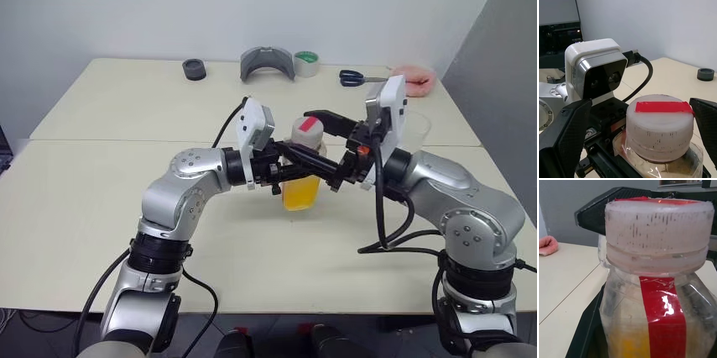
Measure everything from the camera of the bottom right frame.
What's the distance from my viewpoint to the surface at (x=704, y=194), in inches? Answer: About 3.3 in
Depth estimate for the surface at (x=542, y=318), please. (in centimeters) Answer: About 28.3 cm
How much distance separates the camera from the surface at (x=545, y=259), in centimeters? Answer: About 51.4 cm
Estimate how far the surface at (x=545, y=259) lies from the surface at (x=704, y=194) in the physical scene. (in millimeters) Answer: About 542 mm
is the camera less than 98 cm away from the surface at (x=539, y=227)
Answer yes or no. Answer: Yes
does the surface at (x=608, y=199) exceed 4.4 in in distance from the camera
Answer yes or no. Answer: No
